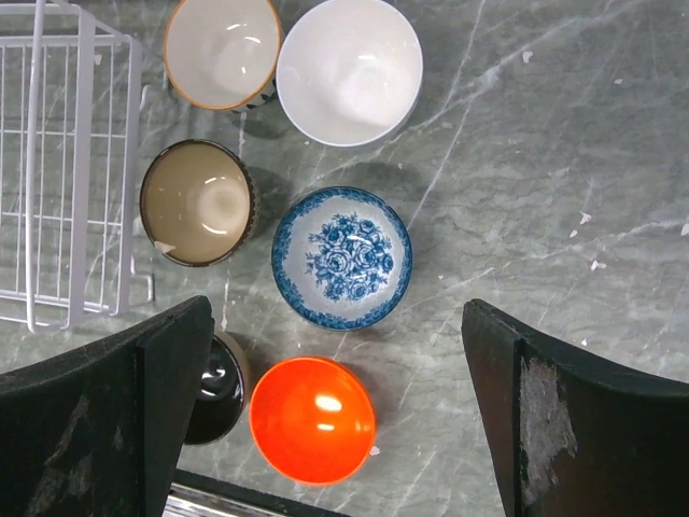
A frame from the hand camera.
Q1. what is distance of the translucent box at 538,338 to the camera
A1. I can't tell, because I don't see any translucent box.

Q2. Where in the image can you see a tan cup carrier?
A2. I can't spot any tan cup carrier.

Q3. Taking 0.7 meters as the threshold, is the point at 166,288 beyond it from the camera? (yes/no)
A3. No.

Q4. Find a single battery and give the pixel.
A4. This photo doesn't show any single battery.

